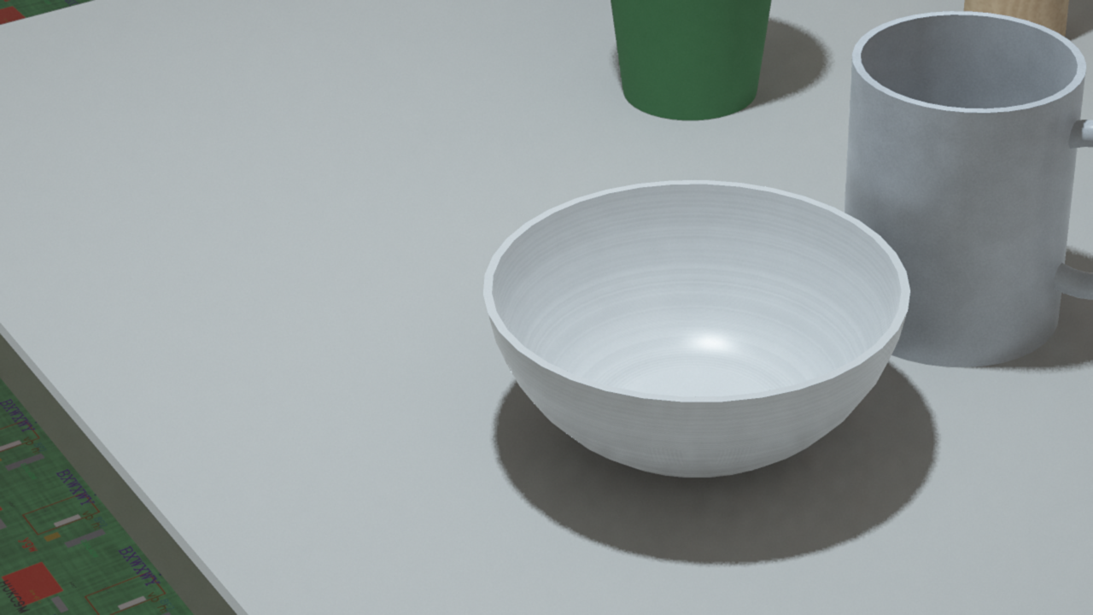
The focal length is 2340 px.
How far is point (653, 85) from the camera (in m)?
1.027
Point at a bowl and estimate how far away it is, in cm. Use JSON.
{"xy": [696, 321], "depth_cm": 86.9}
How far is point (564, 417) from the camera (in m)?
0.775
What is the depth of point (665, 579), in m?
0.760
